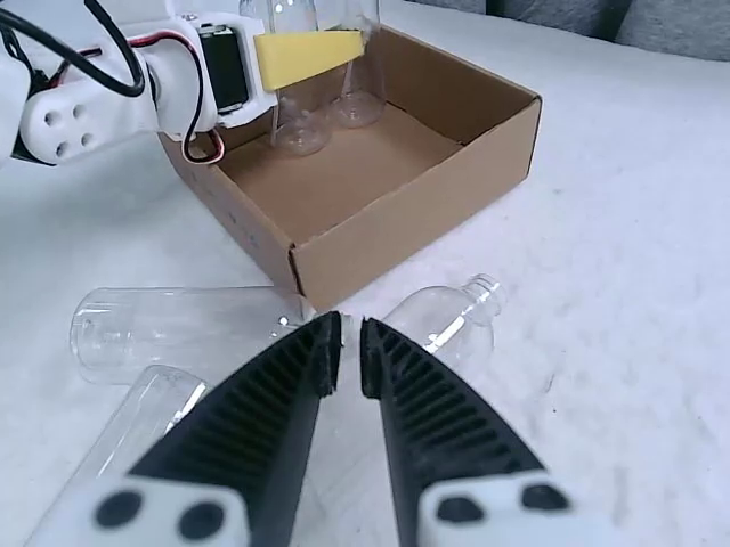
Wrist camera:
(1) The spot at pixel <316, 284> is how far from the camera?
Solution: 22.9 centimeters
(2) Identify the one closer to the camera: the spot at pixel <646, 59> or the uncapped bottle at pixel <439, 320>.
Solution: the uncapped bottle at pixel <439, 320>
(3) Guess how far the spot at pixel <583, 367> is from the lens.
Solution: 22.0 centimeters
(4) What is the Euclidean distance between the spot at pixel <560, 353> and the uncapped bottle at pixel <439, 320>?
Solution: 5.4 centimeters
(5) The spot at pixel <324, 41> vs the spot at pixel <560, 353>: is the first one farther from the camera?
Solution: yep
(6) Quick one: depth of the spot at pixel <496, 367>?
Solution: 22.3 centimeters
